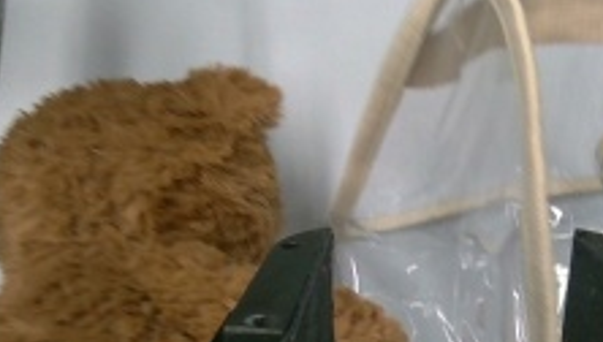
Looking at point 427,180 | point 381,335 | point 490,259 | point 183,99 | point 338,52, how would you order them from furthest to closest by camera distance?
point 338,52, point 427,180, point 490,259, point 183,99, point 381,335

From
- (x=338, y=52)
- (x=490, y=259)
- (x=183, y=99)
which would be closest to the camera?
(x=183, y=99)

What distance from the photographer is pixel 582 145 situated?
1.171 feet

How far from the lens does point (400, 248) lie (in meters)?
0.338

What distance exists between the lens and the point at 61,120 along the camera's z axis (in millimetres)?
268

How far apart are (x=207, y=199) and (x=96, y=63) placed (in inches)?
8.99

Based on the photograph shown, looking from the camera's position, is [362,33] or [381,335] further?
[362,33]

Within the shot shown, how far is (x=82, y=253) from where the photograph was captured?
239 millimetres

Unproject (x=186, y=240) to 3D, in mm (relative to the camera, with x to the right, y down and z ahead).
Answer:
(-46, 29, 248)

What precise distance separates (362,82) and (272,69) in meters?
0.063

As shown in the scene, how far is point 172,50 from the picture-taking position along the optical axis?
0.441 meters

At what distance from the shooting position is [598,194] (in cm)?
33.8

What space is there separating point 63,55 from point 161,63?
7.0 centimetres

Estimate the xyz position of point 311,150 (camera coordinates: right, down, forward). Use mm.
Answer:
(7, -12, 382)

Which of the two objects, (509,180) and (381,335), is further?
(509,180)

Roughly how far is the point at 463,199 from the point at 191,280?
0.185 m

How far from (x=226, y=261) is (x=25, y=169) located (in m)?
0.090

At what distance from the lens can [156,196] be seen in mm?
250

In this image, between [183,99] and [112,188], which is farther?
[183,99]

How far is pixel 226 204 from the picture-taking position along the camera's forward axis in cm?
25.8

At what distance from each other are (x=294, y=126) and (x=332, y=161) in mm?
38

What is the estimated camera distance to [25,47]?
457mm

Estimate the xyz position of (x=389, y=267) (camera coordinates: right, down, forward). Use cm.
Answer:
(5.1, 5.5, 33.3)
